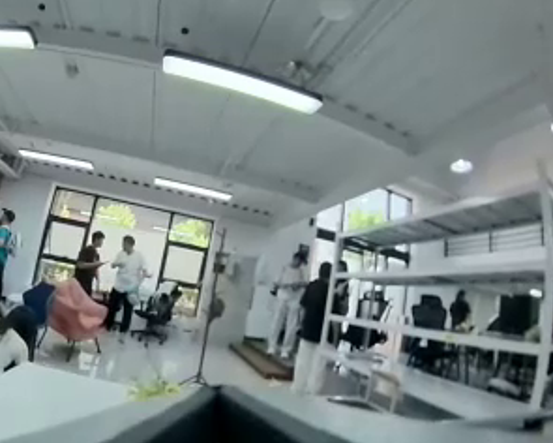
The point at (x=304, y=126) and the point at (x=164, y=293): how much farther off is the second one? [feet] 3.9
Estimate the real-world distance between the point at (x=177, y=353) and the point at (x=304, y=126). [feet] 11.0
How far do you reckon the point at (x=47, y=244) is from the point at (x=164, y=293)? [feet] 7.3
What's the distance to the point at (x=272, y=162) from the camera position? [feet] 12.8
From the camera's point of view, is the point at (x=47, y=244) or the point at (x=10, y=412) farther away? point at (x=47, y=244)
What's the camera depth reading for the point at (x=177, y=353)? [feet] 11.6
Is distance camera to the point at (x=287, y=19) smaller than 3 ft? no
